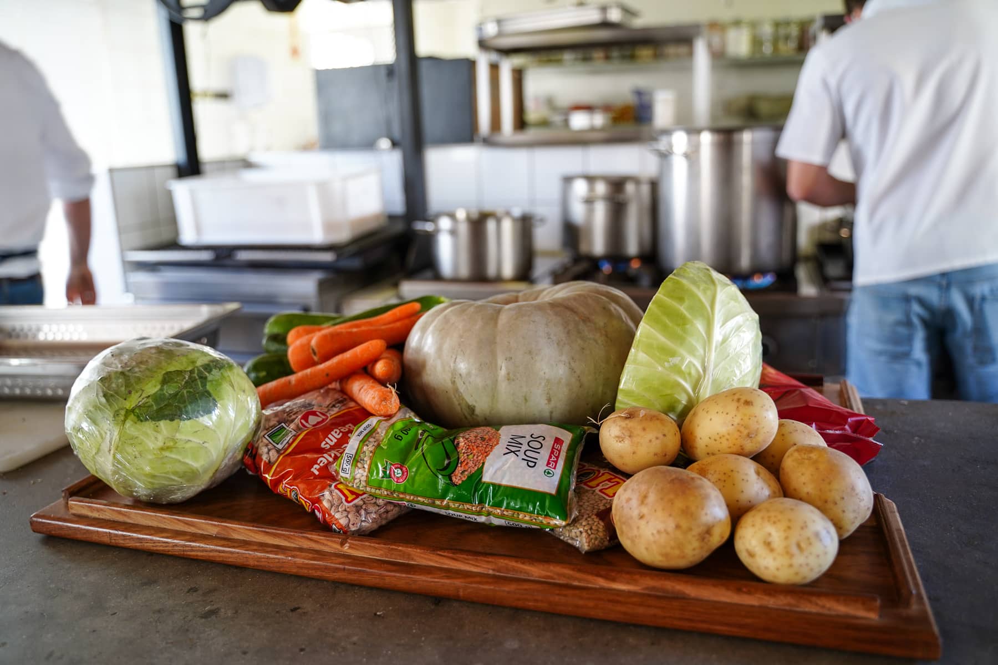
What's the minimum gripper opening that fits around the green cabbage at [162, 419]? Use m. 0.169 metres
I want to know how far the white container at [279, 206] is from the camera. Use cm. 232.3 centimetres
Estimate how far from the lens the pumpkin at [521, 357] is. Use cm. 103.8 centimetres
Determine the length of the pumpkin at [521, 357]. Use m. 0.220 metres
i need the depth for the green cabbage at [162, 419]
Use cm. 95.7 centimetres
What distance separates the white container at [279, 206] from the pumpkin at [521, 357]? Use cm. 140.2 centimetres
